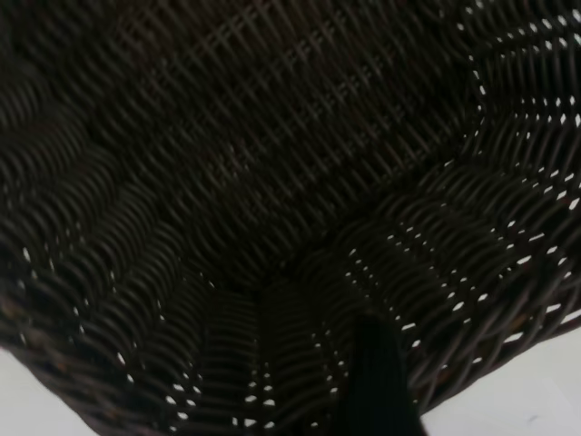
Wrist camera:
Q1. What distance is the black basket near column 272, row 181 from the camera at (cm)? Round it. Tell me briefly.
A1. Looks like 24 cm.

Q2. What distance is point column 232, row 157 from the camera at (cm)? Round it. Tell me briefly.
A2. Looks like 24 cm.

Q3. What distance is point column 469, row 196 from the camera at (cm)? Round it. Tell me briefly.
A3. Looks like 21 cm.

